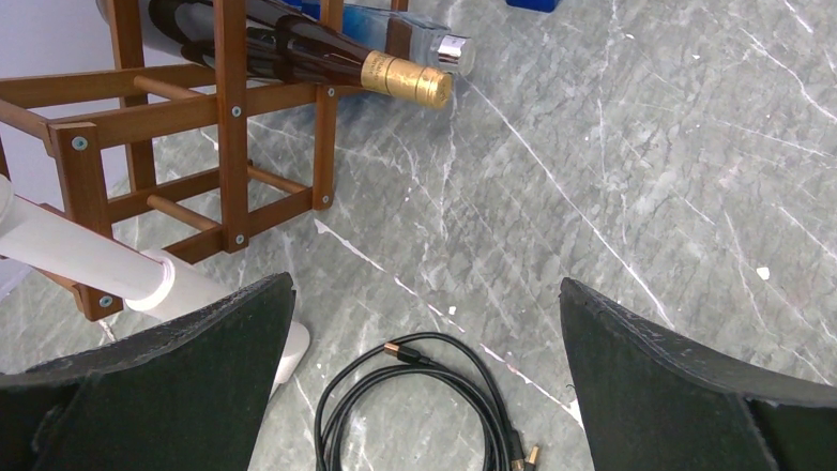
Input: How far in front of the tool tip does the silver cap sit along the gripper's pointing direction, ignoring sideways offset? Use centimeters. Reply in plain English.
Output: The silver cap: 30.0 cm.
Input: Left of the end effector or right of it, where's the bottle near (299, 52)? Reply in plain English.
Output: That's left.
Input: How far forward along the gripper's pointing direction does the bottle near (299, 52) sit relative to the gripper's fingertips? Use centimeters. Reply in plain English.
Output: Approximately 25.4 cm.
Input: Tell me the along-axis distance from the gripper's tips to the wine rack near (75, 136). Use centimeters. Reply in plain English.
Output: I'd say 11.5 cm.
Input: which way to nudge the arm for the silver cap, left or right
Reply in plain English.
Output: Right.
